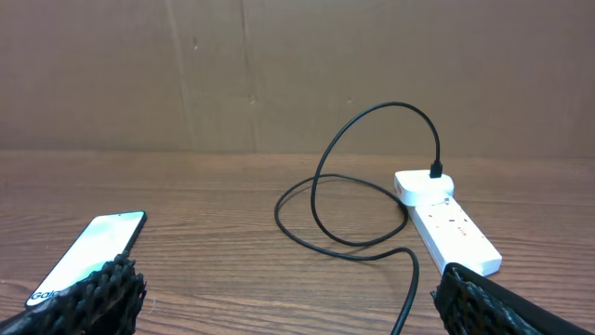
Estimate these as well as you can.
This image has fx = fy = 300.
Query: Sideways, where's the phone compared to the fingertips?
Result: Left 9.8 inches
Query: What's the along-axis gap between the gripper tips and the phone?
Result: 9.6 inches
